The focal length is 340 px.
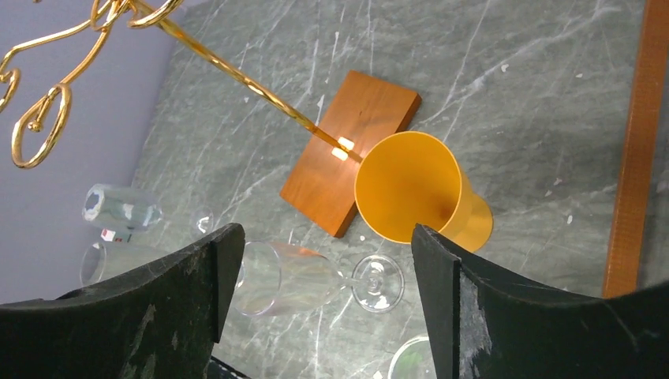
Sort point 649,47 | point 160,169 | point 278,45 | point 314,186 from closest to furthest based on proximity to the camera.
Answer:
point 649,47, point 314,186, point 278,45, point 160,169

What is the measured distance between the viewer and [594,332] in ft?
0.156

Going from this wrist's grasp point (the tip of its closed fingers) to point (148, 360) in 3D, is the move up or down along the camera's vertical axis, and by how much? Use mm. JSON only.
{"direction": "down", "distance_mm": 20}

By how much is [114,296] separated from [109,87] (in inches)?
33.82

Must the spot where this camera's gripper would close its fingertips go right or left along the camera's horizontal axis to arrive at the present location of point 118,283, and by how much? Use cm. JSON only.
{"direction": "left", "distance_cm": 4.9}

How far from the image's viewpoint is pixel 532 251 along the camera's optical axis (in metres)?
0.338

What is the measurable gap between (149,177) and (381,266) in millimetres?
589

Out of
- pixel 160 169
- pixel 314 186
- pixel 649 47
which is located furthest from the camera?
pixel 160 169

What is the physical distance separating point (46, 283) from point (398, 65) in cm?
80.1

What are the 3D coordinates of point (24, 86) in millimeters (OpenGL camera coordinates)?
(-594, 190, -635)

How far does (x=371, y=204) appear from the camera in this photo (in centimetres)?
27.6

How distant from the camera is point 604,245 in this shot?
1.017 feet

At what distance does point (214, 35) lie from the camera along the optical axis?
75.2 cm

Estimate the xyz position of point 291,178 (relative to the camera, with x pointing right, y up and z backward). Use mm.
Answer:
(-72, 14, -502)

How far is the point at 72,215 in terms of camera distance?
0.714 meters

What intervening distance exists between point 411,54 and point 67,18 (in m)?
0.697

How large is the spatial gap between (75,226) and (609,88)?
0.935 meters

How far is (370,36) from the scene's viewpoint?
1.696 feet

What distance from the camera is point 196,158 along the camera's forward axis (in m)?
0.674

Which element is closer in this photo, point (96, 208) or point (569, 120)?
point (569, 120)

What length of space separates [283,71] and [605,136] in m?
0.475

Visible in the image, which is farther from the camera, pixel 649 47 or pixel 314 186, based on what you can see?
pixel 314 186

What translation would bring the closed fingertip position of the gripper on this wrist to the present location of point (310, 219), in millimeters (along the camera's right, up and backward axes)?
(-35, -25, -317)

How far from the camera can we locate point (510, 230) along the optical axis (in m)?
0.353

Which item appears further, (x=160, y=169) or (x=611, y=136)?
(x=160, y=169)

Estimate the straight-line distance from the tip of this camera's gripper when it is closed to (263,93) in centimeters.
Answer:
22.1

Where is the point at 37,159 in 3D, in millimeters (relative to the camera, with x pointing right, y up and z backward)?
(-147, 14, -164)
